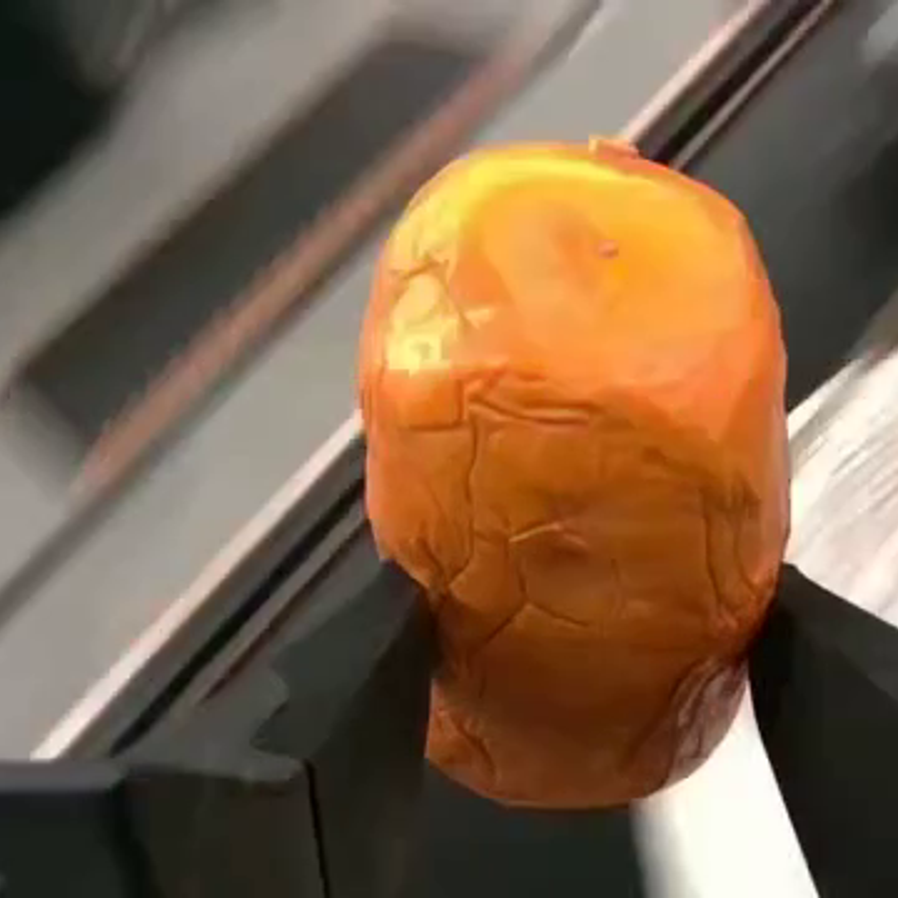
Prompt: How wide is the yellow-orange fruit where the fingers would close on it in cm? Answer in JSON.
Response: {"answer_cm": 4.8}

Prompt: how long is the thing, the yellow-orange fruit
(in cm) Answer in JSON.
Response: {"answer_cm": 8.1}

